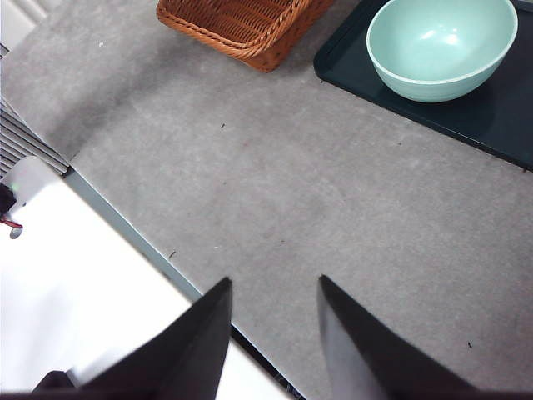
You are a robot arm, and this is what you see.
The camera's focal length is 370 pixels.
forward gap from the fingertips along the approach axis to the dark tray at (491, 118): 23.3 cm.
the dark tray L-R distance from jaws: Right: 19.3 cm.
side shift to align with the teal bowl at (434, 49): Right: 16.3 cm.
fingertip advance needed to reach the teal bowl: 30.6 cm.
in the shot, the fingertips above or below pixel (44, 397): Above.
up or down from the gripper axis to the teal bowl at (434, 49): Up.
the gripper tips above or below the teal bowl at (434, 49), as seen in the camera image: Below.
